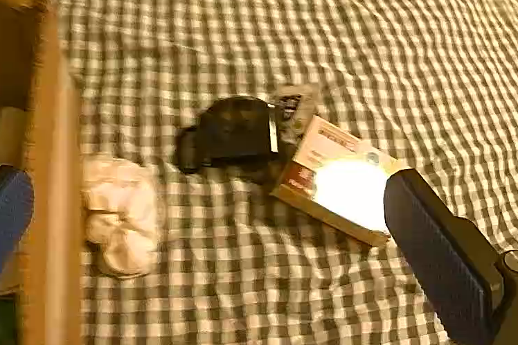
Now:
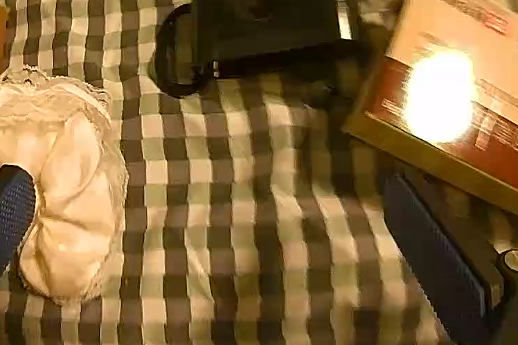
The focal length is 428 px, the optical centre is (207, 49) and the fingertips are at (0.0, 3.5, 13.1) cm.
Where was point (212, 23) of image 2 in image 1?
[206, 139]
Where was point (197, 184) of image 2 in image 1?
[196, 218]
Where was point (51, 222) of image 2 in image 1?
[130, 232]
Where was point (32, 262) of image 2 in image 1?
[114, 255]
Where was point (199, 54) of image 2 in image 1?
[199, 154]
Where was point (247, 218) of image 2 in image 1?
[222, 234]
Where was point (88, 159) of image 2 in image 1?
[148, 202]
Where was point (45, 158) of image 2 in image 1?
[127, 199]
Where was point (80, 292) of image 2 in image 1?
[138, 270]
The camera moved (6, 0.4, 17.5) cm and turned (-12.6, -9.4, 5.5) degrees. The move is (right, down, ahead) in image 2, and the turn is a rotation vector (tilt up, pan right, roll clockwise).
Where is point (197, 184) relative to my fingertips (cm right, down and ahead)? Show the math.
In image 1: (196, 218)
Lens distortion: small
Corrected for the turn = (196, 218) rotated by (12.6, 9.4, -5.5) degrees = (277, 115)
Disparity in x = 277 - 197 = 80 px
Pixels from centre = 277 - 207 = 70 px
Depth = (focal length * move right - pixels from centre * move ahead) / disparity = (428 * 6 - 70 * 17.5) / 80 = (2568 - 1225) / 80 = 1343 / 80 = 16.8 cm
Right of the camera ≈ -0.4 cm
Down from the camera ≈ 5.5 cm
From the fingertips = (right, down, depth) - fingertips = (-0.4, 5.5, 16.8) - (0.0, 3.5, 13.1) = (-0.4, 2.0, 3.7) cm
Between the fingers? no
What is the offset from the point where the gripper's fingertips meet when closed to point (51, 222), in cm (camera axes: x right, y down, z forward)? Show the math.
In image 1: (130, 232)
Lens distortion: significant, but it mostly cancels in the depth
Corrected for the turn = (130, 232) rotated by (12.6, 9.4, -5.5) degrees = (216, 130)
Disparity in x = 216 - 51 = 165 px
Pixels from centre = 216 - 207 = 9 px
Depth = (focal length * move right - pixels from centre * move ahead) / disparity = (428 * 6 - 9 * 17.5) / 165 = (2568 - 157.5) / 165 = 2410.5 / 165 = 14.6 cm
Right of the camera ≈ -5.9 cm
Down from the camera ≈ 6.6 cm
From the fingertips = (right, down, depth) - fingertips = (-5.9, 6.6, 14.6) - (0.0, 3.5, 13.1) = (-5.9, 3.1, 1.5) cm
Between the fingers? no
